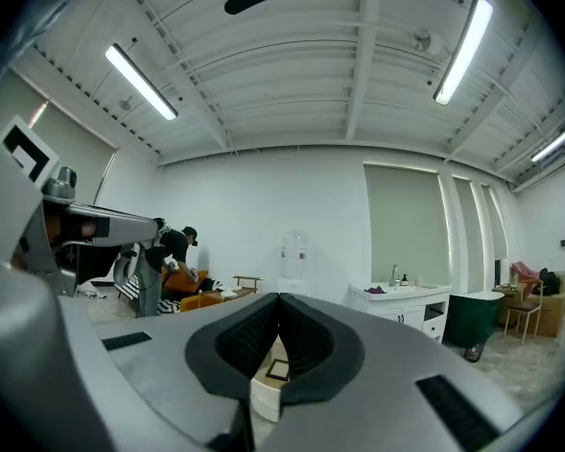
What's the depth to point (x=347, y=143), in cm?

179.8 cm

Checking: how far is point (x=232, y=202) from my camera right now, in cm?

207.2 cm

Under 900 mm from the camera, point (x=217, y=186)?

no

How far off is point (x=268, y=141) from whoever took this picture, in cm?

199.6 cm

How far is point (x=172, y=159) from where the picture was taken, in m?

2.436 m

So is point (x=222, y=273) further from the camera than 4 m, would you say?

no

